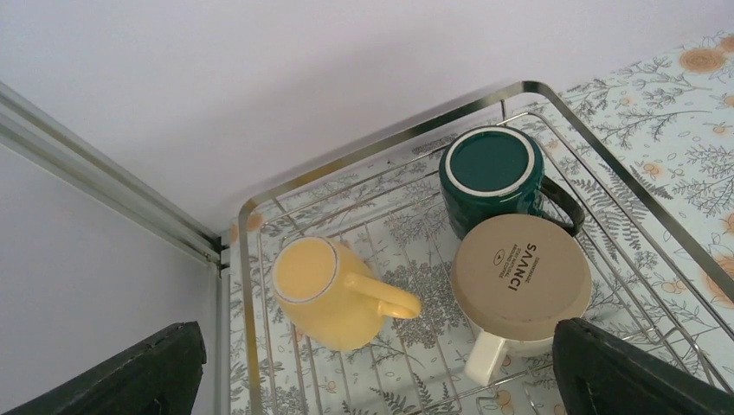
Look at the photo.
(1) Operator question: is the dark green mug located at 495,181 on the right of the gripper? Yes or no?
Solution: yes
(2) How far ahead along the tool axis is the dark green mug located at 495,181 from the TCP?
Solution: 20 cm more.
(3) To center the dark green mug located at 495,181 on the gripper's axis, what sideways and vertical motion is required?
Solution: It's 9 cm to the right and 3 cm down.
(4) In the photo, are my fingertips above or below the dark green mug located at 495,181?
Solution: The fingertips appear below the dark green mug located at 495,181 in the photo.
